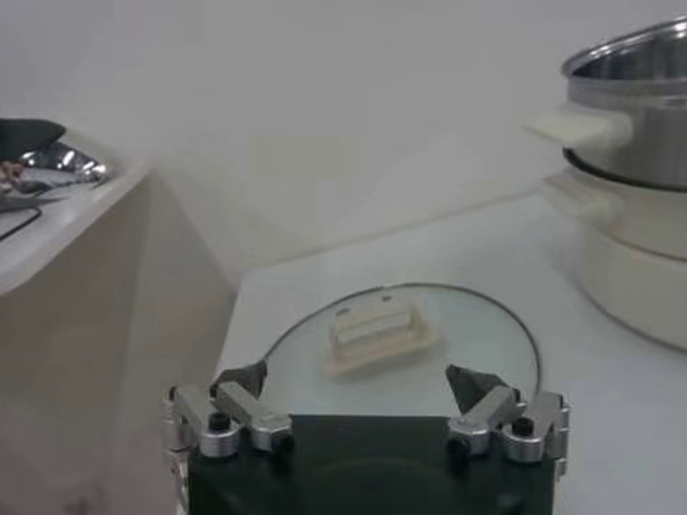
distance the surface at (14, 88) and the surface at (83, 365)
In inches, please. Number only.
17.9
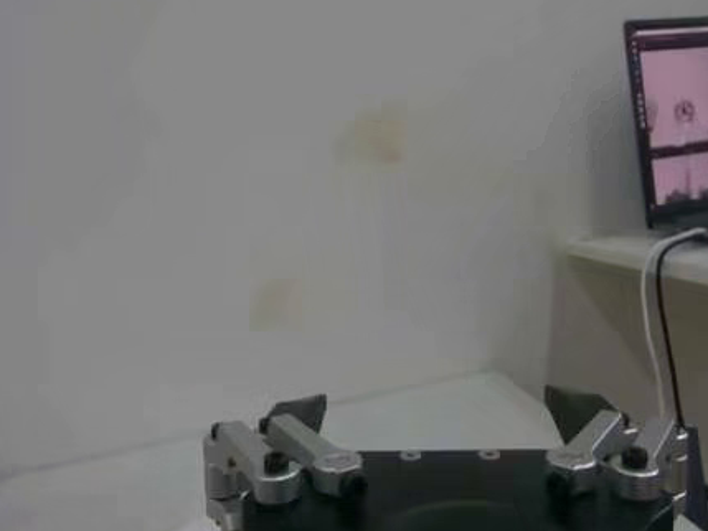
distance the surface at (274, 281) and the surface at (459, 271)
In inches, please. Number only.
9.5
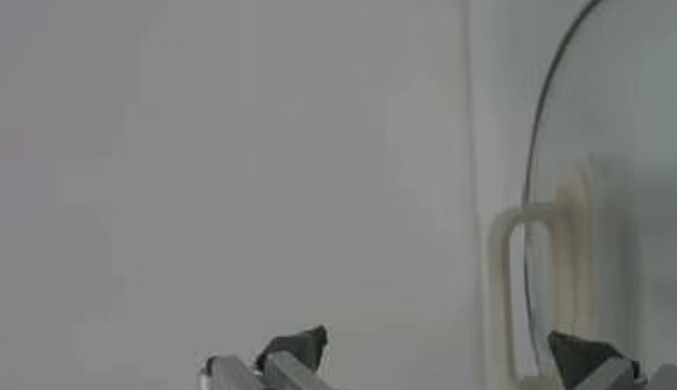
distance the surface at (88, 282) and the surface at (468, 239)
In inches, please. Number only.
14.4
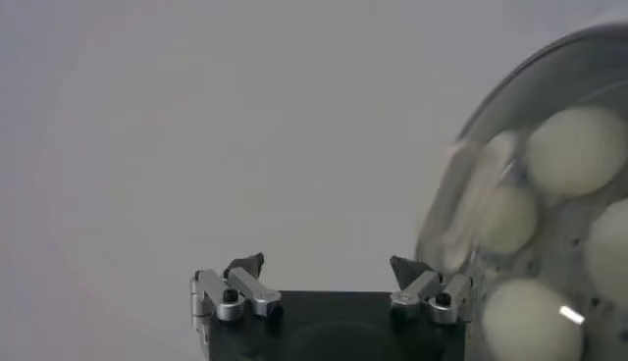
distance the surface at (284, 95) and the surface at (336, 32)
In inches, please. Number only.
5.2
